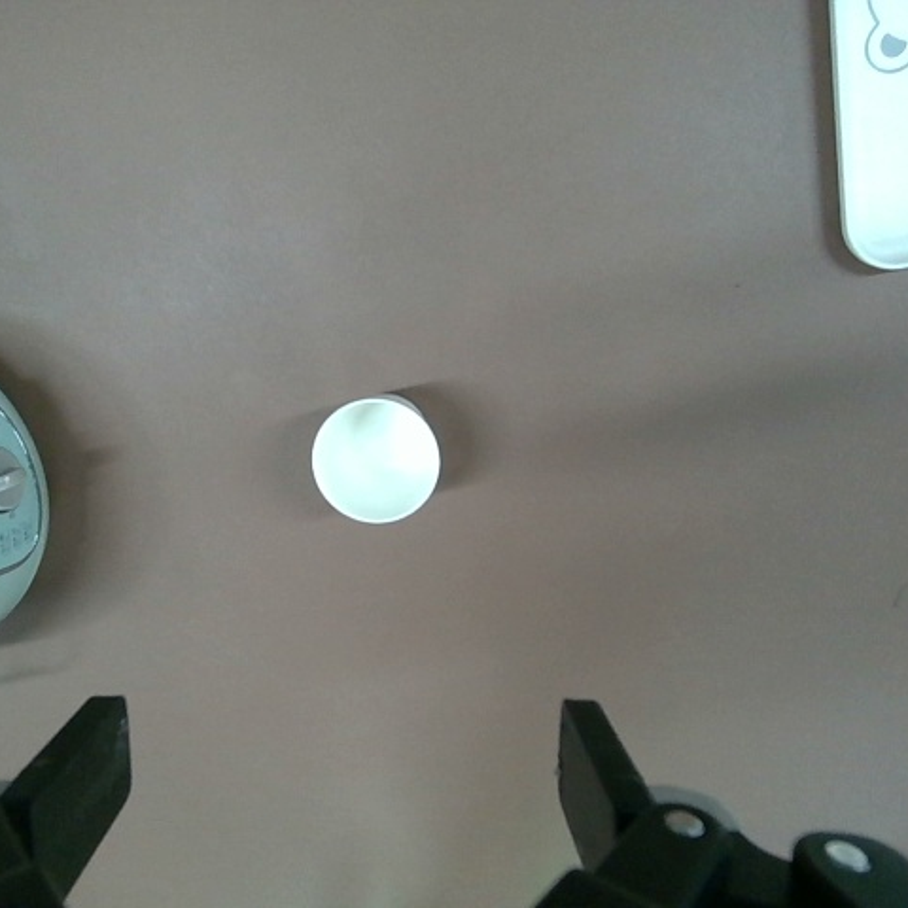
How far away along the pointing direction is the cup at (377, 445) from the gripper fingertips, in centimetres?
35.6 cm.
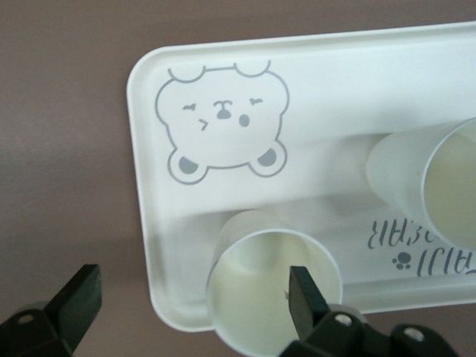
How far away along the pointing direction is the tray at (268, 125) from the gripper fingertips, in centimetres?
9.2 cm.
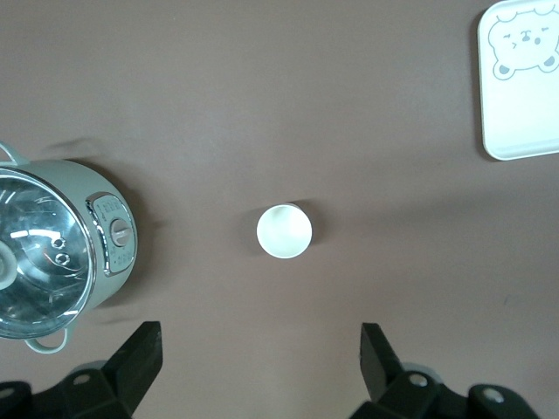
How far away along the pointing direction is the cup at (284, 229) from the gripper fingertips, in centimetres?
38.0 cm.
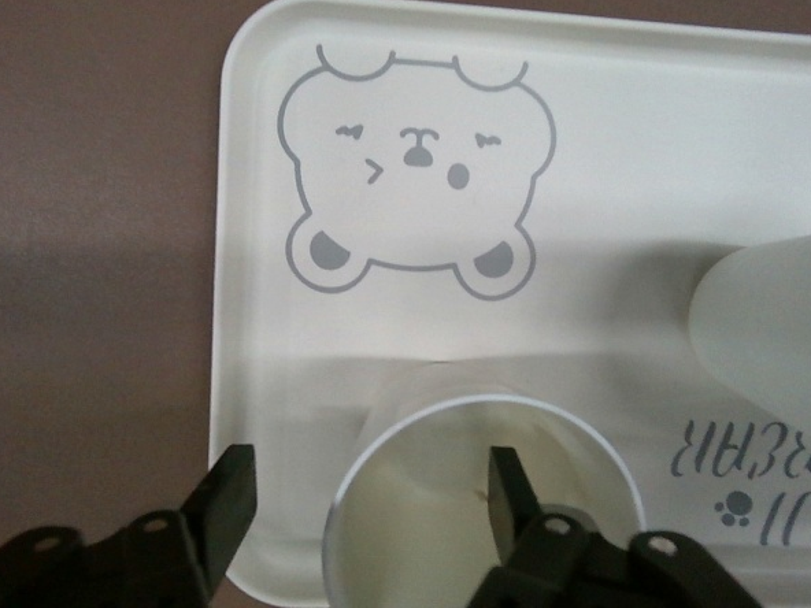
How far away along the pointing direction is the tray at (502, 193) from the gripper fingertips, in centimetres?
4.4 cm.
